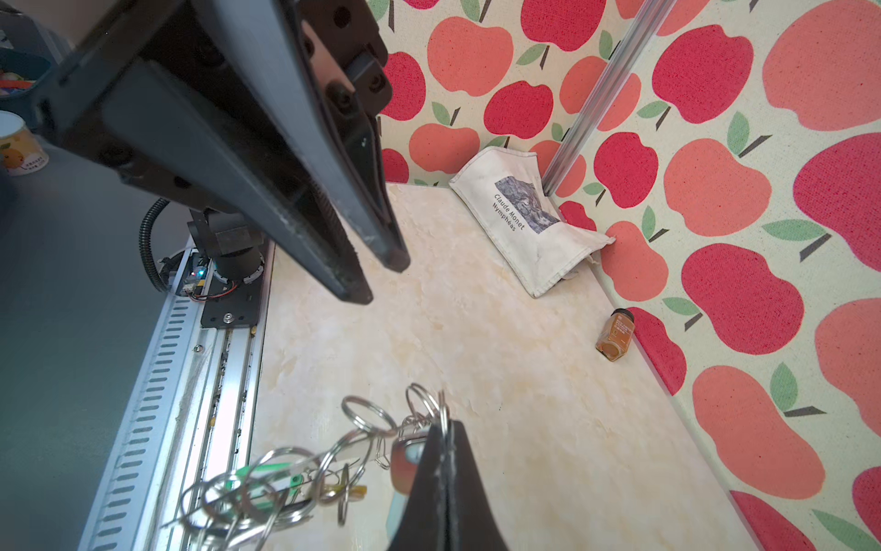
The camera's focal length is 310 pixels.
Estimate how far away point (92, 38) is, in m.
0.081
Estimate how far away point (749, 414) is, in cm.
51.7
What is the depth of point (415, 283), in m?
0.595
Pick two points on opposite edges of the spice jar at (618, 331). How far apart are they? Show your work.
Actual size ~ 10.9 cm
Edges: (606, 357), (628, 310)
Apparent size = sqrt((628 - 606)**2 + (357 - 310)**2) = 52 px
